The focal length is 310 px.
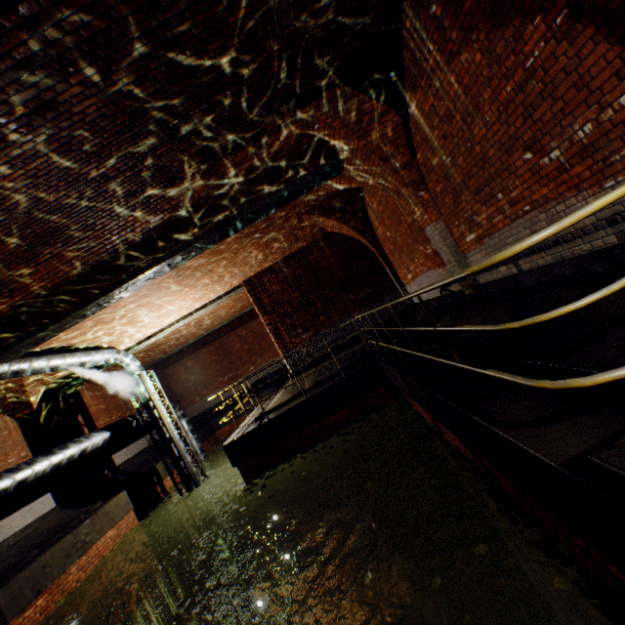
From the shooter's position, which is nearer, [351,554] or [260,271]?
[351,554]

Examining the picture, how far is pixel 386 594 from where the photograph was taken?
295 inches

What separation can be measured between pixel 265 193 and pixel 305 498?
8.01 meters

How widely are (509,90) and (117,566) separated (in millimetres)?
14123

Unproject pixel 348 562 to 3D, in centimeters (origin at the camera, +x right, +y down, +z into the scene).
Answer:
(96, 671, 840)

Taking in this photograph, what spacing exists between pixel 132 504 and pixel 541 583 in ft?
38.6

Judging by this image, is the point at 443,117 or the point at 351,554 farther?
the point at 351,554

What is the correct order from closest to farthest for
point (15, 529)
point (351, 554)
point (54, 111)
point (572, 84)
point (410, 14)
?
1. point (572, 84)
2. point (54, 111)
3. point (410, 14)
4. point (351, 554)
5. point (15, 529)

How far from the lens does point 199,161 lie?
5.00 meters

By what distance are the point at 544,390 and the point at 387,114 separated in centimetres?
522

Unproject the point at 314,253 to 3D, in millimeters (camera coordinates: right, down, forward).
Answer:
(89, -2148, 11359)

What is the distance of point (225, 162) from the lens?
5.28m

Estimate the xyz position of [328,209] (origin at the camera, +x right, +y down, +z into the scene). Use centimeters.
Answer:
(50, -321, 974)

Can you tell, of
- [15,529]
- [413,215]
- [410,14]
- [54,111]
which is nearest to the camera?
[54,111]

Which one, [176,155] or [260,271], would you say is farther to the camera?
[260,271]

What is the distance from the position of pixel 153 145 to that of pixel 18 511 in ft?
40.2

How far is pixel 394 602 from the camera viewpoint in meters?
7.30

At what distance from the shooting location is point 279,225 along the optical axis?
9242 mm

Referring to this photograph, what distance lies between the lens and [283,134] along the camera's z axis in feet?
17.6

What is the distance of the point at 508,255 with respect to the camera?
1605mm

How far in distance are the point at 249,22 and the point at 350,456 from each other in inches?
359

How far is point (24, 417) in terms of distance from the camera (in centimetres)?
1112

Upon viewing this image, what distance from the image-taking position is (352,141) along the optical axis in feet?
19.1
